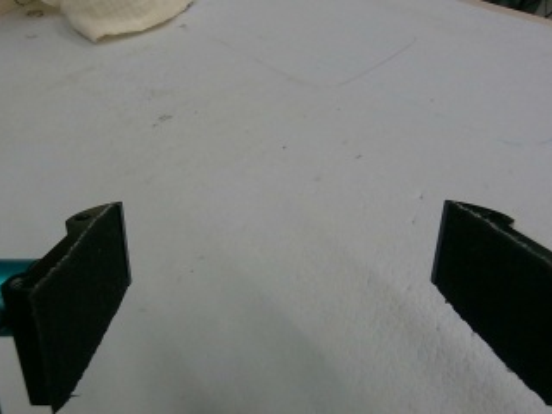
(1) Length of the straight line joining point (x=75, y=73) and point (x=549, y=382)? Measure in mm. Number only.
Solution: 323
(2) What's the camera's distance to point (x=549, y=382)? Measure in mm. Number only.
Solution: 71
(3) So how far is point (x=528, y=378) from point (x=542, y=213)? Measure in mm. Number only.
Solution: 161
(4) Point (x=482, y=56) to point (x=382, y=190), how far? Measure in mm. Number only.
Solution: 195
(5) From the camera's point of view, which is nearer: point (x=542, y=213) or point (x=352, y=57)?
Solution: point (x=542, y=213)
(6) Seen from the camera, which is farther off, point (x=482, y=56) or point (x=382, y=190)?
Solution: point (x=482, y=56)
(7) Find the distance between point (x=75, y=73) and the camera. Measure in mm. Number only.
Solution: 280
